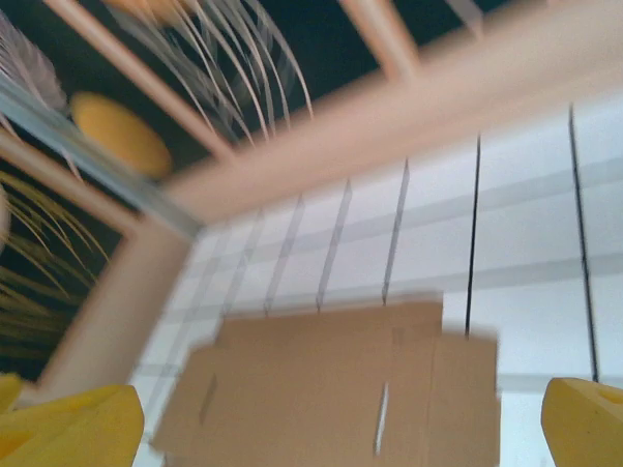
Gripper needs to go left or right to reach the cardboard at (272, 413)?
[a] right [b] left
[b] left
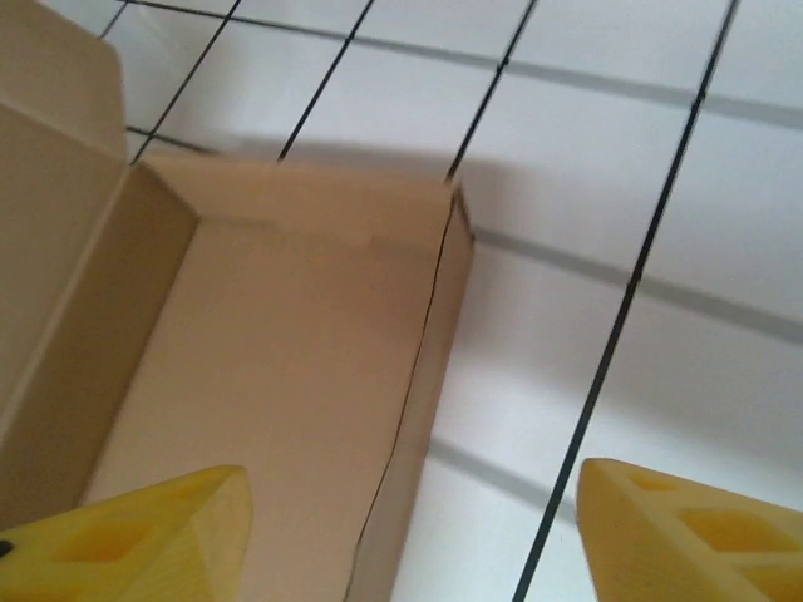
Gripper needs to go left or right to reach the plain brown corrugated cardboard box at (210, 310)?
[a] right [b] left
[b] left
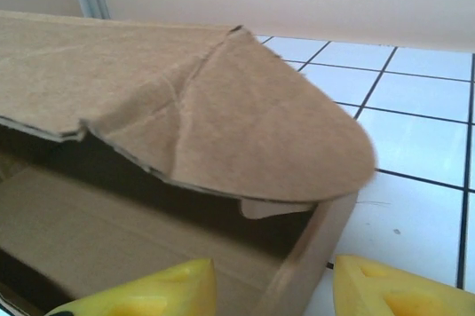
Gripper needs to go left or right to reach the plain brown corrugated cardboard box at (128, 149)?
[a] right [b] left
[b] left
